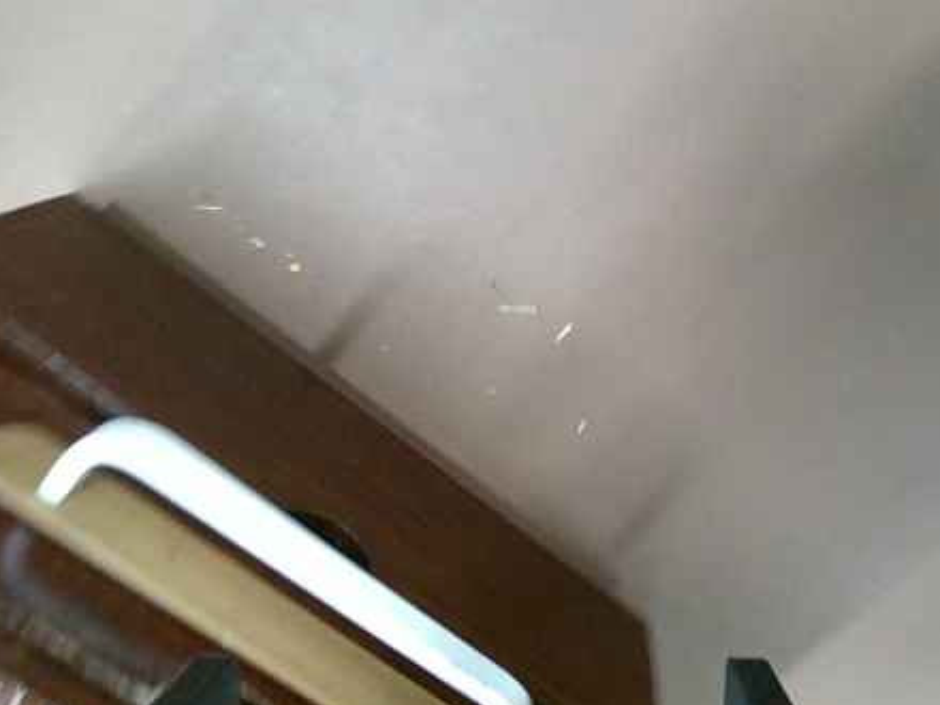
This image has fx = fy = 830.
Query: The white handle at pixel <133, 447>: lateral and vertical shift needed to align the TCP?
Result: Left 101 millimeters, up 34 millimeters
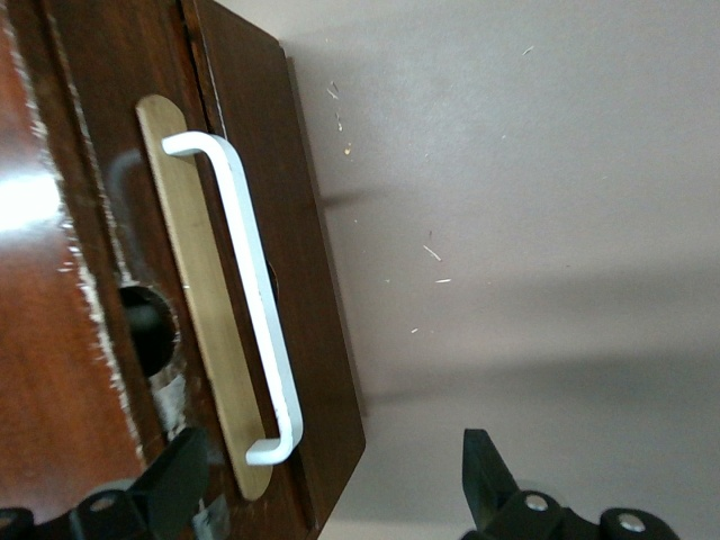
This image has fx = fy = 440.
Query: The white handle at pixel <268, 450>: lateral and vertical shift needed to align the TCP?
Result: Left 36 millimeters, down 28 millimeters
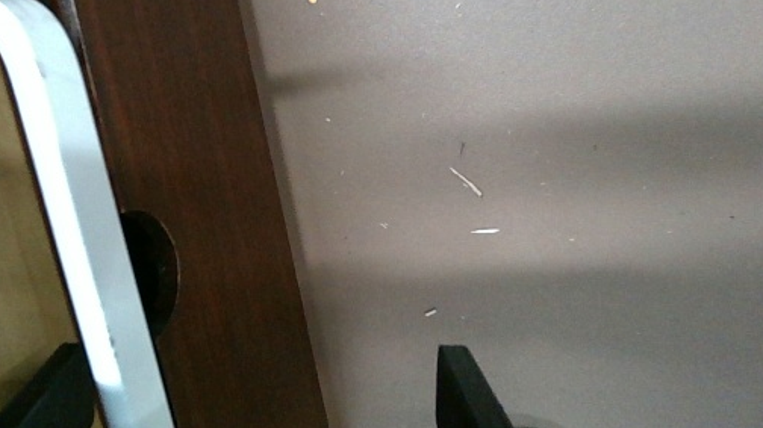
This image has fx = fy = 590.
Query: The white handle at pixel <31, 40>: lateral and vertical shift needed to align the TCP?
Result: Left 44 millimeters, up 86 millimeters
